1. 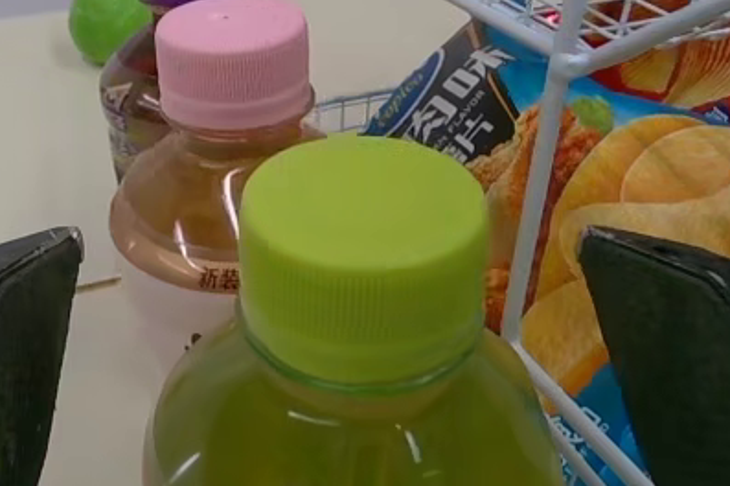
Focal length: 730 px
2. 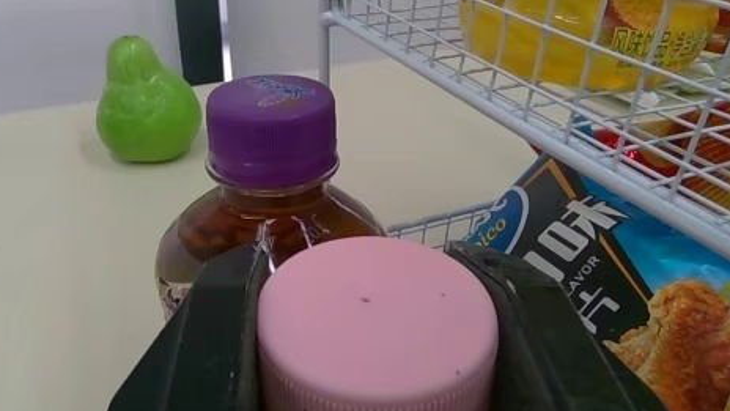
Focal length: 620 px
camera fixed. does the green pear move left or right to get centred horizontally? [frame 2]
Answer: right
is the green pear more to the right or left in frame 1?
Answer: left
